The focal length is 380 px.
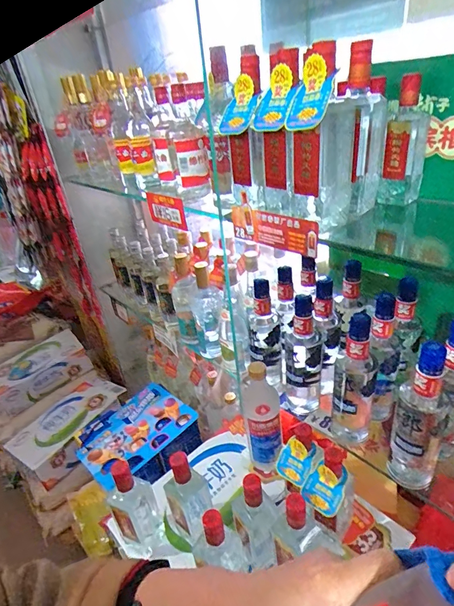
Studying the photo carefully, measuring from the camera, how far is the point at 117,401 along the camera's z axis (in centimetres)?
130.3

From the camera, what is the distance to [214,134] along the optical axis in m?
0.61

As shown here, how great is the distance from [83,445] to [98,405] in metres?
0.28

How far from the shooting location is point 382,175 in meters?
0.62

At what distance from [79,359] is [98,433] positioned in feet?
1.42

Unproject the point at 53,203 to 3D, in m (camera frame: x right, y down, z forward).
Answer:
(-0.507, -0.291, 1.100)

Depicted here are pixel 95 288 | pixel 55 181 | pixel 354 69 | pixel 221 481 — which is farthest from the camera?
pixel 95 288

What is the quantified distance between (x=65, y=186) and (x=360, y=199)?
0.87 meters

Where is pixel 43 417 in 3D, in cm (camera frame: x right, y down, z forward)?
(-61.5, 38.4, 126.3)

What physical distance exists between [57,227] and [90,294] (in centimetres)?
25.6

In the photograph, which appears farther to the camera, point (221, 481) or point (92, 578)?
point (221, 481)

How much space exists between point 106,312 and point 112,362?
23.2 centimetres

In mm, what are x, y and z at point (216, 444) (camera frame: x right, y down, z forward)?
(-23, 296, 789)

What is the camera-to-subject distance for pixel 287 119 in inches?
19.94

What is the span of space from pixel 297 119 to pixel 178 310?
584 millimetres

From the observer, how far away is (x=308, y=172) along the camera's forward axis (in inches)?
20.76

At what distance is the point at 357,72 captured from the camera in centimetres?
53.4

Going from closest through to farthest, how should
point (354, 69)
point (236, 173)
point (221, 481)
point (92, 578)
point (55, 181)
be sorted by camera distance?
point (92, 578) → point (354, 69) → point (236, 173) → point (221, 481) → point (55, 181)

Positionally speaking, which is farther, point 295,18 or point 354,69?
point 295,18

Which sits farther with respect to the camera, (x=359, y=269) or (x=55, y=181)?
(x=55, y=181)

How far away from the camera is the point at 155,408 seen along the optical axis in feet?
3.56

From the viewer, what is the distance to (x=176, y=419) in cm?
105.3

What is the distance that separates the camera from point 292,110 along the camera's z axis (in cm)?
50.5
